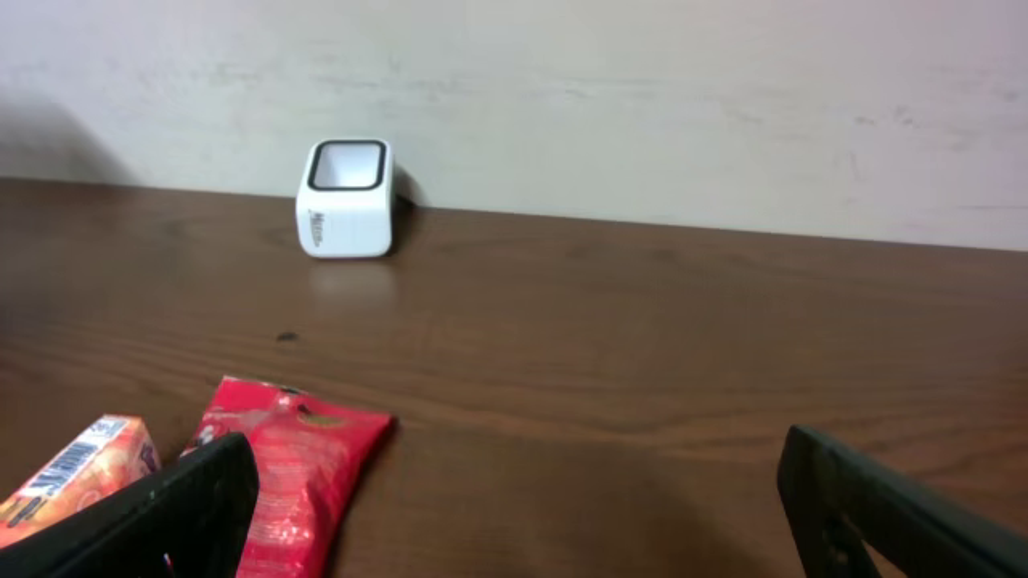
A grasp on the white barcode scanner requires a jaw opening of about 8.8 centimetres.
Measured from the camera, the farther of the red packet at <312, 439> and the white barcode scanner is the white barcode scanner.
